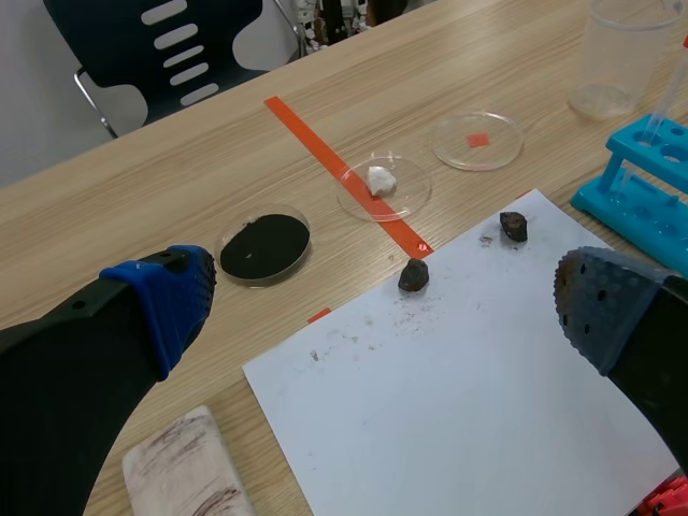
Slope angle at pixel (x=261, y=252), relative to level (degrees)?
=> 2
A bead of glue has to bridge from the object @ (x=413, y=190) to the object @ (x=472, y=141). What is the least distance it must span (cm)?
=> 2.6
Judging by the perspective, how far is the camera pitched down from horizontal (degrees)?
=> 51
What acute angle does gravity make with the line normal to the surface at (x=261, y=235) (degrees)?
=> 1
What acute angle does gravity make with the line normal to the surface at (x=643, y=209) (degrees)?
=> 7
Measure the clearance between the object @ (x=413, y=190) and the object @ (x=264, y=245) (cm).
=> 3.9
